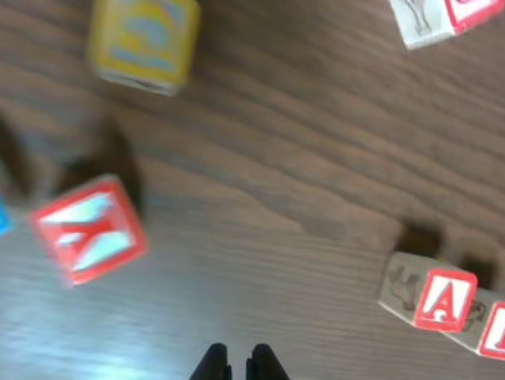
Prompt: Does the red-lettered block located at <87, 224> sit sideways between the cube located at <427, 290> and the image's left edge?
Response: Yes

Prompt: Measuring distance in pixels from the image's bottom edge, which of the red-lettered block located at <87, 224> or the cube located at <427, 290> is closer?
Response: The cube

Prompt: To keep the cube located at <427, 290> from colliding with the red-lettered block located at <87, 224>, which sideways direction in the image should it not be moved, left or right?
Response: Left

